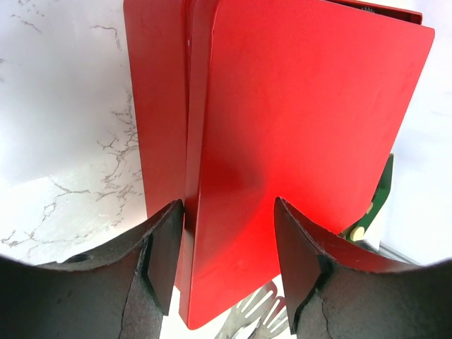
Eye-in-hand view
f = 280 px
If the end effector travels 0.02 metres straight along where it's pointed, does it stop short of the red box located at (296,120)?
yes
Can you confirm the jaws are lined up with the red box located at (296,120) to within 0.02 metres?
no
